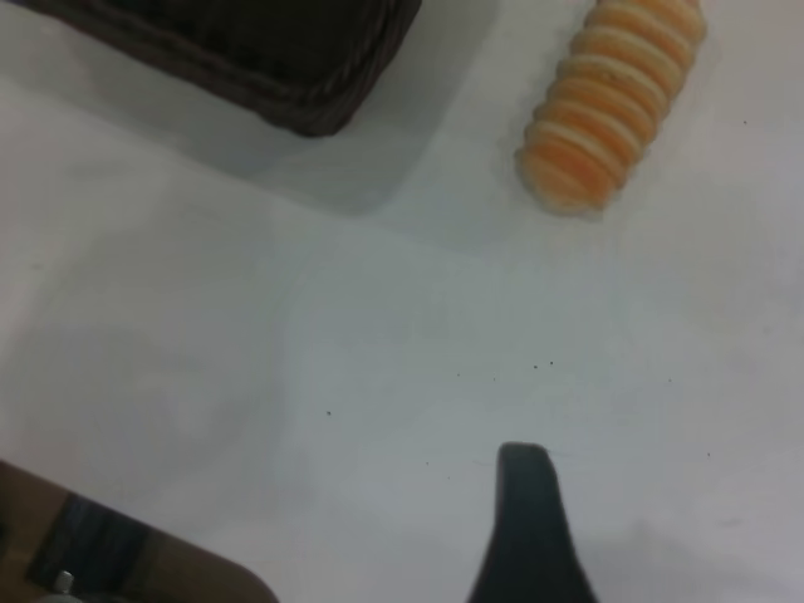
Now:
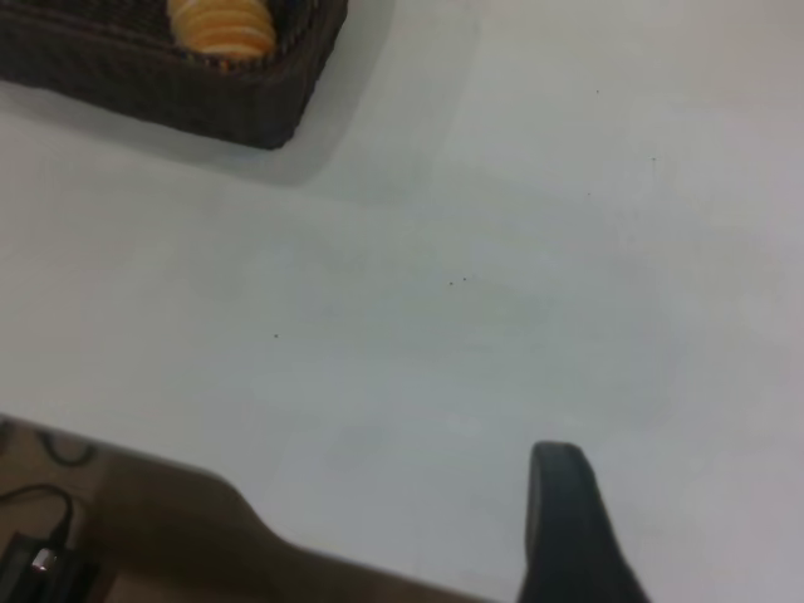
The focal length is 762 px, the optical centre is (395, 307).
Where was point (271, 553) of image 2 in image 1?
out of view
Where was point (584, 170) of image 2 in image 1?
[718, 230]
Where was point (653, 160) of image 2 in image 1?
out of view
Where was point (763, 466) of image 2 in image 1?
out of view
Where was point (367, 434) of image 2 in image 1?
[424, 544]
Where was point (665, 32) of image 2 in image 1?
out of view
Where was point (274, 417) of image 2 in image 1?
[323, 512]
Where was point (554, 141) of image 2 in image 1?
[684, 188]
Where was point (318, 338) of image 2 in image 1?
[378, 420]
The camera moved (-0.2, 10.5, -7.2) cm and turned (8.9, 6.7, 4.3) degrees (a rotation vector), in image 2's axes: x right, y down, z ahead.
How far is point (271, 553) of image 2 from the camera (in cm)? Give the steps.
Match in image 1: out of view, so can't triangulate
Estimated depth ≈ 41.6 cm
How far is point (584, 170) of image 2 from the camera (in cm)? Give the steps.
Match in image 1: (718, 230)
Lens distortion: small
Corrected for the turn = (718, 230) rotated by (-8.9, -6.7, -4.3) degrees = (614, 330)
Shift in y = 330 - 170 = 160 px
Pixels from centre = 330 - 307 = 23 px
Depth = (focal length × move down - pixels from centre × move ahead) / shift = (762 × 10.5 - 23 × (-7.2)) / 160 = (8001 - (-165.6)) / 160 = 8166.6 / 160 = 51.0 cm
